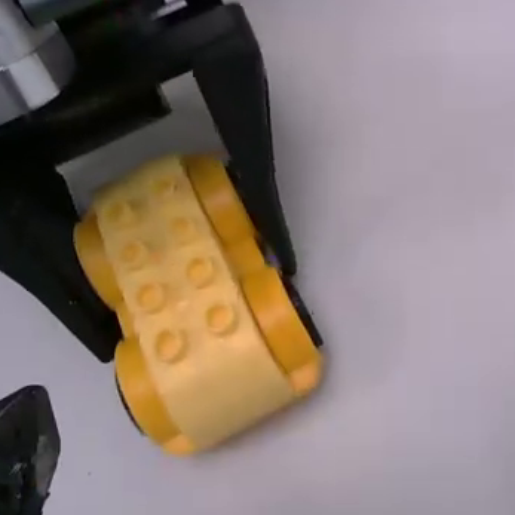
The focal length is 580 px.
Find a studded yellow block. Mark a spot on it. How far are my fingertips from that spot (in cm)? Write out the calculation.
Where the fingertips would meet: at (341, 416), depth ≈ 9.5 cm
Studded yellow block: at (214, 352), depth ≈ 16.3 cm
Ahead = object depth - fingertip depth = 16.3 - 9.5 = 6.8 cm
Right of the fingertips ≈ -3.5 cm
Down from the fingertips ≈ 0.7 cm
Straight-line distance = √(ahead² + right² + down²) = √(6.8² + (-3.5)² + 0.7²) = 7.7 cm
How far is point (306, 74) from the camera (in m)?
0.251
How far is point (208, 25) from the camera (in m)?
0.167
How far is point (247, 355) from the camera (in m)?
0.163
